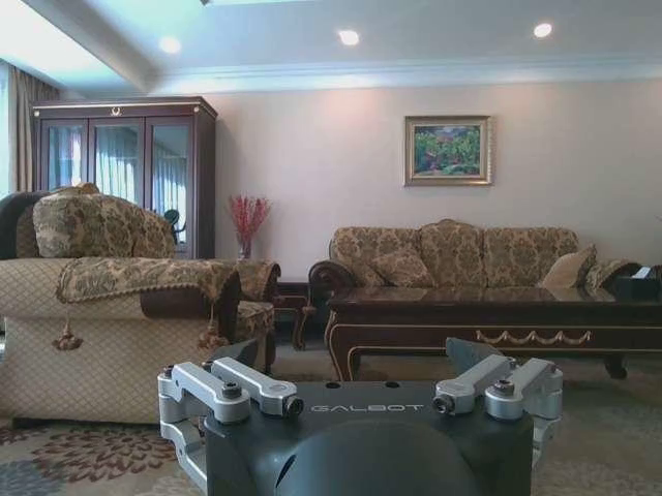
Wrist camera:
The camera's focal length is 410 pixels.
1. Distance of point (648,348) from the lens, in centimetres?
around 159.4 centimetres
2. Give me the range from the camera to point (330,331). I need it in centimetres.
around 169.9 centimetres
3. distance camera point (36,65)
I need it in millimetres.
around 3355 millimetres
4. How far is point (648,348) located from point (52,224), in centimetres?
around 236.6 centimetres
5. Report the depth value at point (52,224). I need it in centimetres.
around 154.2 centimetres
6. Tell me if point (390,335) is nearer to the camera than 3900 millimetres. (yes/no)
yes
